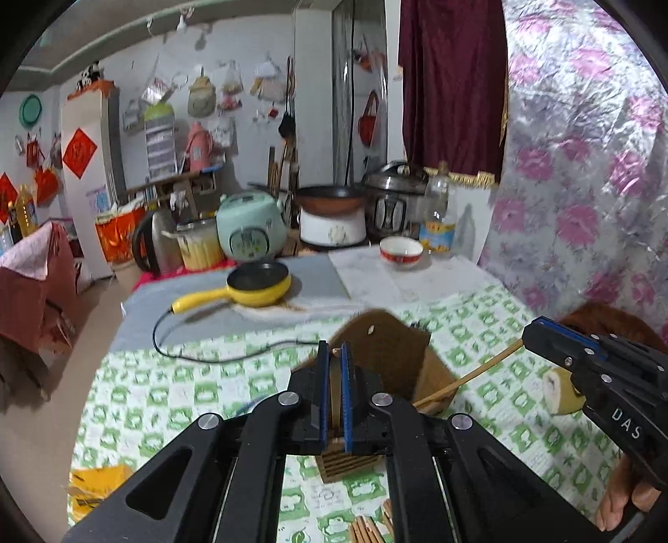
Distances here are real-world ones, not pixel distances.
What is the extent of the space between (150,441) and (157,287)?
19.59 inches

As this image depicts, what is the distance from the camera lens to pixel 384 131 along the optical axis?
3.825 feet

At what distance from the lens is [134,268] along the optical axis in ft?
4.458

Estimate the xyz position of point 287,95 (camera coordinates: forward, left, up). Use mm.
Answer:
(1700, 405, 1579)

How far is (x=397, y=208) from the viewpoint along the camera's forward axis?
2.604 ft

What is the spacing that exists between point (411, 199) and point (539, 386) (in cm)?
66.4

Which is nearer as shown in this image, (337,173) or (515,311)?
(515,311)

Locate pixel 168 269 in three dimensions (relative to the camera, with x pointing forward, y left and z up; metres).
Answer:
(0.766, 0.585, 0.054)

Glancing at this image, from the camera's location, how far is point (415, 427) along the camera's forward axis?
6.4cm

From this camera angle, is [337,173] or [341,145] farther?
[337,173]

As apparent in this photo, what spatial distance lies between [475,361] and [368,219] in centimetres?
61.4

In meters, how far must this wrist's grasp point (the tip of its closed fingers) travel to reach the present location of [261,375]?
0.296

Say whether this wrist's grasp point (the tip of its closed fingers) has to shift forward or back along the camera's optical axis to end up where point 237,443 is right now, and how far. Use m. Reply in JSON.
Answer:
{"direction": "back", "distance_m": 0.067}

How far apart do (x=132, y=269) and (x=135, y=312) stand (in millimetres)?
1220

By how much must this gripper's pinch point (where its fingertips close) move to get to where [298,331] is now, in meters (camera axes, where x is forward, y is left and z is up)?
(0.343, 0.069, -0.052)

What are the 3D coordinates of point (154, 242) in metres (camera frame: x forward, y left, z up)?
(0.705, 0.612, 0.141)

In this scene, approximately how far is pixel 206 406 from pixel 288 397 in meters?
0.332

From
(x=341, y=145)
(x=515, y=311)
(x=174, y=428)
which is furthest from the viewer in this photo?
(x=341, y=145)

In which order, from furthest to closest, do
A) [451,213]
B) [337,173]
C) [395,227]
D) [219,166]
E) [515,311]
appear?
1. [337,173]
2. [219,166]
3. [395,227]
4. [451,213]
5. [515,311]

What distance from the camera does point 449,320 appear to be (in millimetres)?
483

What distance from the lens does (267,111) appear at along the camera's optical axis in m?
1.763

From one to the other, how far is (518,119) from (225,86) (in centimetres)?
214.2

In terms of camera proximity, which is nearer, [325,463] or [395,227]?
[325,463]

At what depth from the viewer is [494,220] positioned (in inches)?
24.38

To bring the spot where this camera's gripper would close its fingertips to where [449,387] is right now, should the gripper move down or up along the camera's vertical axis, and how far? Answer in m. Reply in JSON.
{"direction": "down", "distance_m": 0.056}

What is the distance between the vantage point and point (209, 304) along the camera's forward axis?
548 millimetres

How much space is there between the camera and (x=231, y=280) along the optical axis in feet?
1.835
